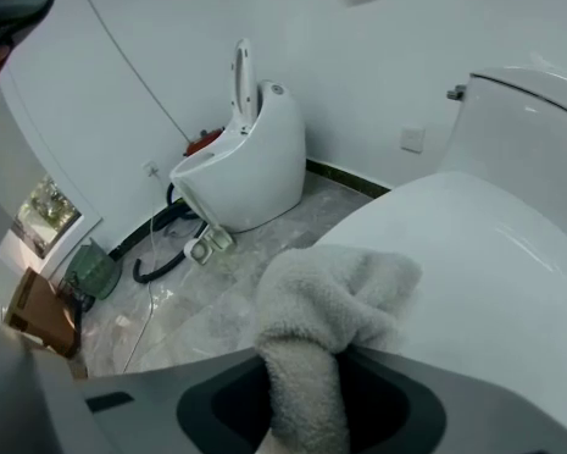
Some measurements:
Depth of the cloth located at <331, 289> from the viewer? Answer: about 82 mm
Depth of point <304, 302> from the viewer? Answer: about 83 mm
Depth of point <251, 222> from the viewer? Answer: about 952 mm
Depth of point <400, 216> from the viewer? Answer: about 184 mm
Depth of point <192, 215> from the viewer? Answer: about 1273 mm
